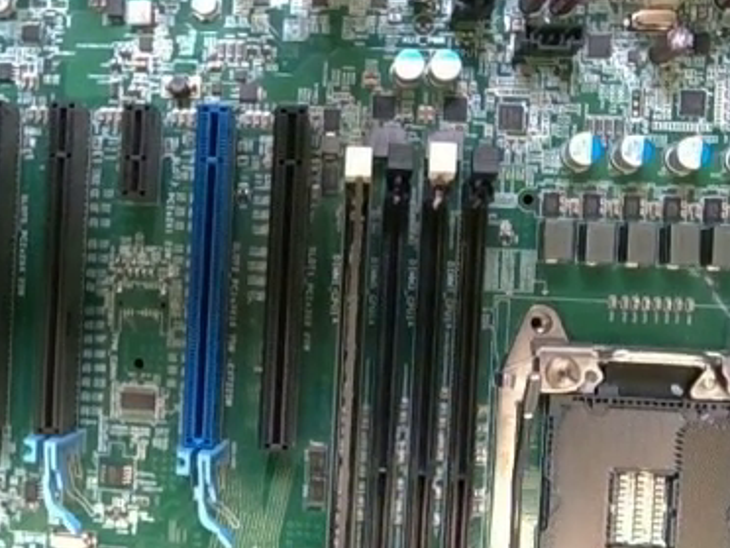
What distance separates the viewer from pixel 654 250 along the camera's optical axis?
0.21 meters

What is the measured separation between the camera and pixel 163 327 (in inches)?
8.23

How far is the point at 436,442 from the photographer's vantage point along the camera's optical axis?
20.7 centimetres

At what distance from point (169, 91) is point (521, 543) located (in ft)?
0.51

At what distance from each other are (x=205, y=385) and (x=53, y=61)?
101mm

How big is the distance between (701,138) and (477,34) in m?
0.06

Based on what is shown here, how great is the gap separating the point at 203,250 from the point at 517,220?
8.4 cm

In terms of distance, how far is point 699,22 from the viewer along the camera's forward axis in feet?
0.70

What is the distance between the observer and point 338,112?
8.32 inches

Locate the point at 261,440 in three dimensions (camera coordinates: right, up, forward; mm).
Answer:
(-27, -44, 201)

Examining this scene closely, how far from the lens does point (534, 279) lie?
0.21 meters

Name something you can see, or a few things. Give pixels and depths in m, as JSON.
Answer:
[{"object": "ram", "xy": [352, 374], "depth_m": 0.206}, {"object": "bare CPU socket", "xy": [642, 499], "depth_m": 0.209}]

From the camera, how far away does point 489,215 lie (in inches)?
8.32

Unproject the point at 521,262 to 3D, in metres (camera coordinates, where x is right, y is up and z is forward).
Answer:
(0.041, 0.003, 0.211)

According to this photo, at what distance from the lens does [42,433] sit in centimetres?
19.7
